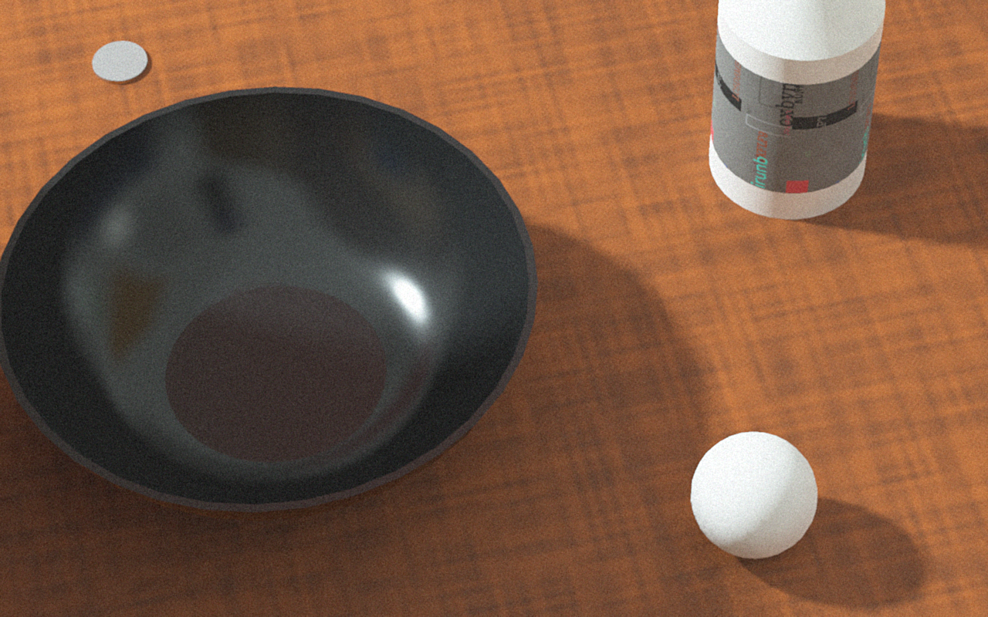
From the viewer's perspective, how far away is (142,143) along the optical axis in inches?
41.73

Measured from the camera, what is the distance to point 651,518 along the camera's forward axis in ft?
3.312

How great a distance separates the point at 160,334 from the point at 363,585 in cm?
13.1

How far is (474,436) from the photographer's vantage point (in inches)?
40.66

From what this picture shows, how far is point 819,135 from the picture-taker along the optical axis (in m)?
1.057

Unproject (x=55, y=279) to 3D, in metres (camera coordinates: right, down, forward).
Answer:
(-0.156, -0.010, 1.039)

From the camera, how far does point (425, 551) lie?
1003 millimetres

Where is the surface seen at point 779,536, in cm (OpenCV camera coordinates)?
(9.5, 7.6, 97.4)

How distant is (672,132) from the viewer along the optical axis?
1121mm

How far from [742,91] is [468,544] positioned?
0.635 feet

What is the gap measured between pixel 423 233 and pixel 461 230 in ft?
0.059

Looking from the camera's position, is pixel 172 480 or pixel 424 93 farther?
pixel 424 93

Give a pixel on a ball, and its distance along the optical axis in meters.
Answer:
[754, 495], 0.968 meters

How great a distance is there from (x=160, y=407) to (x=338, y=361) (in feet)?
0.217

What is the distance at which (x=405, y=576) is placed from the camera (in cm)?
99.6

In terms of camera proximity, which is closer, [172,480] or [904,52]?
[172,480]

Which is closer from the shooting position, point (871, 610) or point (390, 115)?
point (871, 610)

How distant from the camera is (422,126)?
3.457 feet
